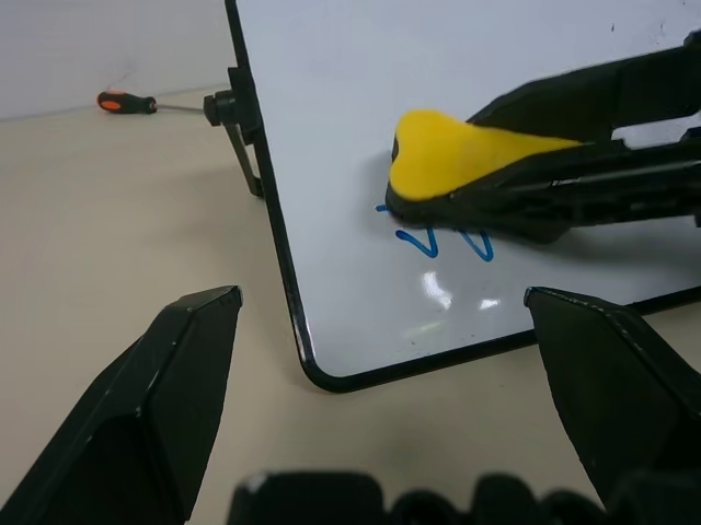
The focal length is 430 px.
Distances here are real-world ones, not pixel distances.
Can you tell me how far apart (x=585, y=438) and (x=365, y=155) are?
0.409 ft

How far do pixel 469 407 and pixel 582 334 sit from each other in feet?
0.237

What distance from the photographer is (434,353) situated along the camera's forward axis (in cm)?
15.1

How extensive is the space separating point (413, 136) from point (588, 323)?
0.312 feet

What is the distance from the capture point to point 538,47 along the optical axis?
192 mm

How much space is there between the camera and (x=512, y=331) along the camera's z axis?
15.4 centimetres

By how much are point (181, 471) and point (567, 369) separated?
7.5cm

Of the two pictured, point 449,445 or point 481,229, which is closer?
point 449,445

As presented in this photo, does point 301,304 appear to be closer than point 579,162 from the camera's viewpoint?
No

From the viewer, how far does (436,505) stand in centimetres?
5.4

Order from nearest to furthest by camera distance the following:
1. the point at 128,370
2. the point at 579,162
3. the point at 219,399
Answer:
the point at 128,370 < the point at 219,399 < the point at 579,162

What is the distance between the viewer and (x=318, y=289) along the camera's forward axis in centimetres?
15.6

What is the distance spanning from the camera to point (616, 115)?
5.68 inches

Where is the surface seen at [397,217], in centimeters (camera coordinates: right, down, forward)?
(1.8, -1.8, 16.6)

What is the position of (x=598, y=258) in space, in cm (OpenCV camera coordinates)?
(9.4, -0.2, 16.4)

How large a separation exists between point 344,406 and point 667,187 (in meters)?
0.118

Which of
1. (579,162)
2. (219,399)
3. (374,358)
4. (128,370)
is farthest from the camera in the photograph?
(374,358)

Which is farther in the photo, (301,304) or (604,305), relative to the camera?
(301,304)

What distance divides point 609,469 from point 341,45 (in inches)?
7.02

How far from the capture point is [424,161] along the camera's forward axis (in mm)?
151

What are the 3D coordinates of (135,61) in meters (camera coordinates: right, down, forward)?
(-0.224, -0.212, 0.449)

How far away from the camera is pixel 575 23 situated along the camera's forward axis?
0.197m

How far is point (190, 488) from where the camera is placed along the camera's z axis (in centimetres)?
7.2
